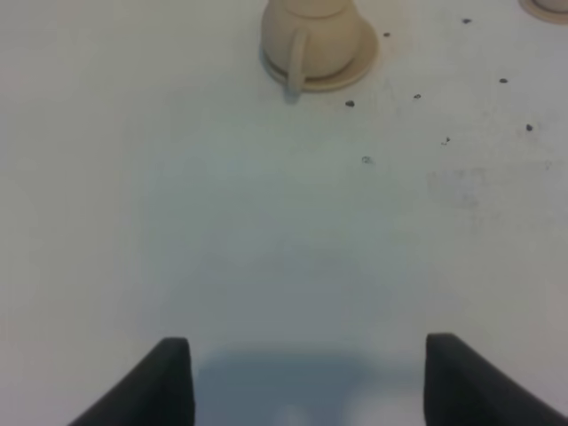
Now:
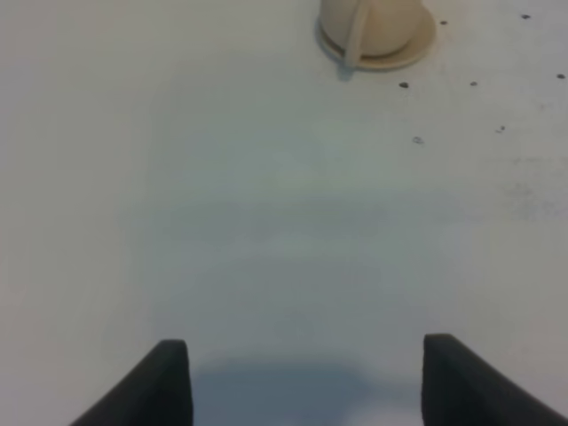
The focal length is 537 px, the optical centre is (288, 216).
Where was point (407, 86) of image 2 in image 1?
[353, 104]
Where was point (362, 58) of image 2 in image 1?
[306, 80]
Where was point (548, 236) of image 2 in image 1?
[496, 247]
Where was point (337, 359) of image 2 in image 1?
[298, 393]
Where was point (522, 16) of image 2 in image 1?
[463, 21]
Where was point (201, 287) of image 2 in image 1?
[160, 331]
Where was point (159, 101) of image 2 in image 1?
[106, 141]
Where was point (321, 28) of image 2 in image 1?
[265, 53]
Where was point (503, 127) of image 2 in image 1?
[448, 139]
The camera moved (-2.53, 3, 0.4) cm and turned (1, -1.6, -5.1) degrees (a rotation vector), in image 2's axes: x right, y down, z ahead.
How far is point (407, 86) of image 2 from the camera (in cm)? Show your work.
Same point in image 1: (353, 104)
Lens distortion: small
With the camera's turn undone = (353, 104) rotated by (-1, 1.6, 5.1) degrees = (377, 120)
Shift in y = 120 − 86 = 34 px
Pixels from centre = 120 − 216 = -96 px
Depth = (focal length × move down − pixels from centre × move ahead) / shift = (537 × 3 − (-96) × 0.4) / 34 = (1611 − (-38.4)) / 34 = 1649.4 / 34 = 48.5 cm
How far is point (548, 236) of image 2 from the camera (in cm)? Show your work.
Same point in image 1: (496, 247)
Lens distortion: small
With the camera's turn undone = (496, 247) rotated by (-1, 1.6, 5.1) degrees = (510, 276)
Shift in y = 276 − 236 = 40 px
Pixels from centre = 276 − 216 = 60 px
Depth = (focal length × move down − pixels from centre × move ahead) / shift = (537 × 3 − 60 × 0.4) / 40 = (1611 − 24) / 40 = 1587 / 40 = 39.7 cm
